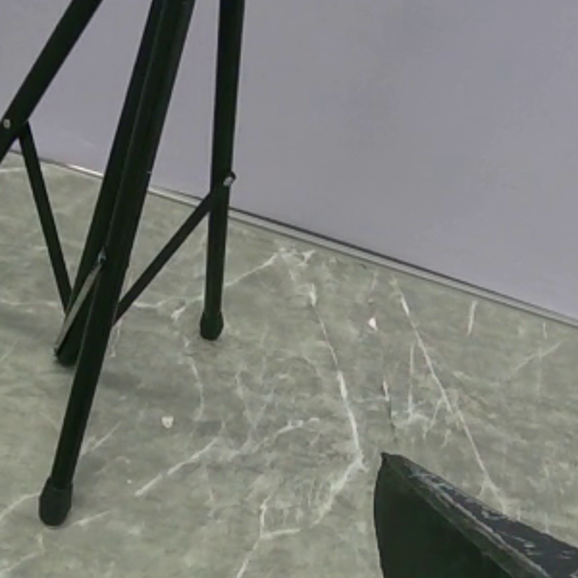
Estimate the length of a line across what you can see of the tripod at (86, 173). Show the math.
Actual size ≈ 17.0 cm
Edge pixels: (0, 123), (224, 254)
Size in the image = √((224 - 0)² + (254 - 123)²) = 259 px
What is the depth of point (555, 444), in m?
0.638
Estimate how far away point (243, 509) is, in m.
0.489
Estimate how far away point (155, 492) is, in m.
0.477
